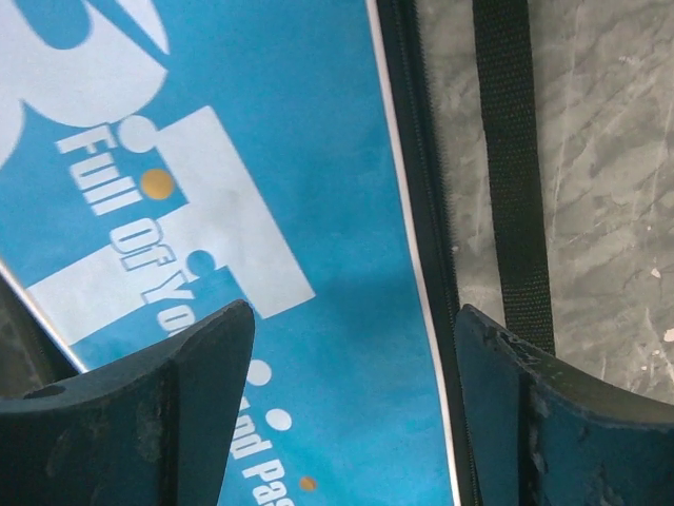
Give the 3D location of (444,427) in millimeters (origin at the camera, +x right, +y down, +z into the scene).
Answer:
(48, 77, 196)

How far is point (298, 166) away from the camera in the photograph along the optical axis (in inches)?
6.64

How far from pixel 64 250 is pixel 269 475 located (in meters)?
0.13

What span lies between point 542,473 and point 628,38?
0.490 ft

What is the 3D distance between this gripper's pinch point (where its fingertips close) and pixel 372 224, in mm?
38

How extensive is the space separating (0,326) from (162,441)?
0.17 m

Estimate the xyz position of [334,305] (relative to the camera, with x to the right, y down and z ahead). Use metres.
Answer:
(-0.001, 0.021, 0.184)

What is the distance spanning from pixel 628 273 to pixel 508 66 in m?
0.09

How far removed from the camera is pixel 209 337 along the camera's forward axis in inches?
4.36

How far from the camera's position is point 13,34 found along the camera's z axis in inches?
6.44

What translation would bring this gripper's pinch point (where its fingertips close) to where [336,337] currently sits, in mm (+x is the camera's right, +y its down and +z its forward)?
(-5, 17, 40)

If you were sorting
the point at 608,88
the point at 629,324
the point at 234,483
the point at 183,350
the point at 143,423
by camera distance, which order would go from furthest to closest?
the point at 234,483 > the point at 629,324 > the point at 608,88 > the point at 183,350 > the point at 143,423

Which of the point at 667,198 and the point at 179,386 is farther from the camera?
the point at 667,198

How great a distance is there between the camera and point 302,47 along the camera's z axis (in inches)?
6.15

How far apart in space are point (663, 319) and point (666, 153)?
0.07 metres

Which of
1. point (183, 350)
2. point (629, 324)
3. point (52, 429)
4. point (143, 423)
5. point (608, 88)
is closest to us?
point (52, 429)

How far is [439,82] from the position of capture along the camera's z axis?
0.16 meters

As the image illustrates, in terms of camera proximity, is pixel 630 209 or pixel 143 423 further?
pixel 630 209

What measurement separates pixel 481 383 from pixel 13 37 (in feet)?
0.62

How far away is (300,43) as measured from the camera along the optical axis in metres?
0.16

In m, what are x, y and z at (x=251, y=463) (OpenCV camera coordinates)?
(-0.039, 0.097, 0.212)

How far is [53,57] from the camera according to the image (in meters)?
0.17

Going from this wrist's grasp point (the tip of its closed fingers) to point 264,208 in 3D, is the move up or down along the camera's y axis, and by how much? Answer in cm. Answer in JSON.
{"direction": "up", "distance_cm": 3.5}

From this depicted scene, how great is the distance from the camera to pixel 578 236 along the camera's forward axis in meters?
0.17

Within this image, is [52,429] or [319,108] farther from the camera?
[319,108]

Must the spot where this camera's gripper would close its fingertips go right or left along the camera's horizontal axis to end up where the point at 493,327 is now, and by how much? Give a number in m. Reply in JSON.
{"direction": "right", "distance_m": 0.034}

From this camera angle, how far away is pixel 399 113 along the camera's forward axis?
0.522ft
